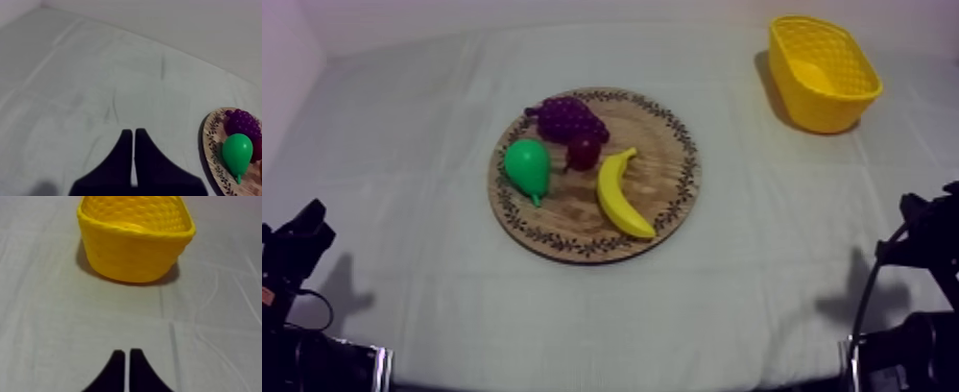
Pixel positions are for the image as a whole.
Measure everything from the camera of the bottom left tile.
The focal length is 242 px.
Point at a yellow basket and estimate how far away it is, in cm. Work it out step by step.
Location: (131, 254)
Edge pixels: (82, 239), (191, 239)
Apparent size = 191 - 82 = 109 px
True size ≈ 16.0 cm
Distance = focal length * true size / apparent size = 242 * 16.0 / 109 = 35.5 cm
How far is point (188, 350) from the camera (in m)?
0.326
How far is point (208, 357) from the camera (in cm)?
32.6
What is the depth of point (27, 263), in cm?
36.4
